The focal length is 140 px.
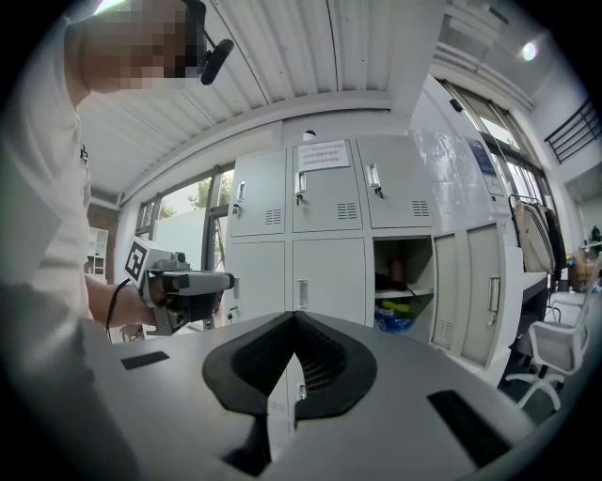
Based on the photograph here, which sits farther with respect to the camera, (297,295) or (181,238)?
(181,238)

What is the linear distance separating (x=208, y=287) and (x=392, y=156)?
75.4cm

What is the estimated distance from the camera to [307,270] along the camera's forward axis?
1.680ft

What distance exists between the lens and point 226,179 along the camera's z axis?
5.419 ft

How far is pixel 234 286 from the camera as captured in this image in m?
0.568

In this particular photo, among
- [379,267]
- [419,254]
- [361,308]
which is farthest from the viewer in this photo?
[379,267]

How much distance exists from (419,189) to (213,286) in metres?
0.716

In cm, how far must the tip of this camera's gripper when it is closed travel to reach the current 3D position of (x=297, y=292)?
42.4

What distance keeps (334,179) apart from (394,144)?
0.350 m

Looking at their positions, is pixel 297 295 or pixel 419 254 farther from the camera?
pixel 419 254

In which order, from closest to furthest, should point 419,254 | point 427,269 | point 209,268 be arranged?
1. point 427,269
2. point 419,254
3. point 209,268

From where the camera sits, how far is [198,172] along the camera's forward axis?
1.711 meters

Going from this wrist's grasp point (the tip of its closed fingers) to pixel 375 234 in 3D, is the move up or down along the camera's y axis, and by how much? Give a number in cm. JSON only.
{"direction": "up", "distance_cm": 7.5}

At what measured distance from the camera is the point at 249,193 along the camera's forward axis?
62.2cm

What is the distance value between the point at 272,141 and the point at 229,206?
966 millimetres

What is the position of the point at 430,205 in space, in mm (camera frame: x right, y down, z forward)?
(514, -139, 438)

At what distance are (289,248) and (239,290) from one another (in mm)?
285

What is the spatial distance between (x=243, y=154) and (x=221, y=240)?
1087mm

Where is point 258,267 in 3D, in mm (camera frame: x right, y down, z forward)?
(-171, 109, 557)

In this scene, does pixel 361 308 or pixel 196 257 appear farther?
pixel 196 257

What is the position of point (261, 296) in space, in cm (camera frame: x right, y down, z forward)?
(-15.3, 22.4, 53.4)

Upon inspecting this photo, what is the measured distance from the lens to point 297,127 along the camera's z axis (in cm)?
118.9

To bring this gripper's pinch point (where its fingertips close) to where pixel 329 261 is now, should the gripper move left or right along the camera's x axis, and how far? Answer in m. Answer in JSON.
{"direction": "right", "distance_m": 0.112}

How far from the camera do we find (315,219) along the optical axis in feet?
1.756

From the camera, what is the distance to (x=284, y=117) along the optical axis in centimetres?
118.2

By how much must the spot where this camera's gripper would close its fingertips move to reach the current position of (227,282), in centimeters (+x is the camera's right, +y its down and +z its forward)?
(-9.9, 0.8, 8.2)

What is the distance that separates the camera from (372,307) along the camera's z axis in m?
0.439
